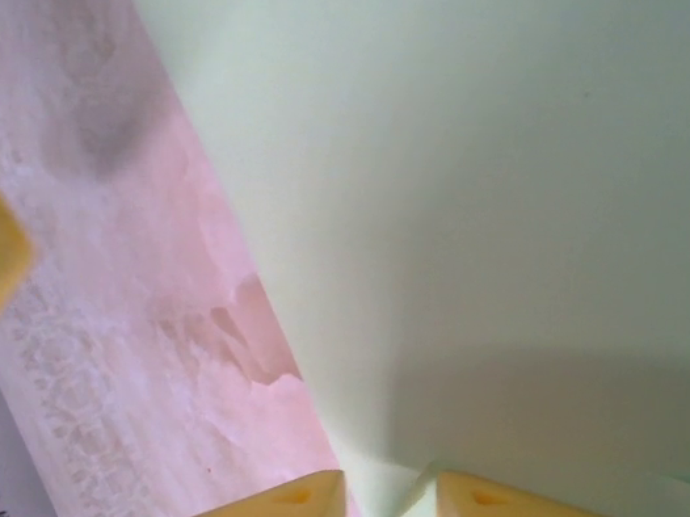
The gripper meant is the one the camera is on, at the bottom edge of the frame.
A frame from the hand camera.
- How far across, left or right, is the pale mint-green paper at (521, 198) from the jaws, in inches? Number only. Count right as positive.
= 0.6
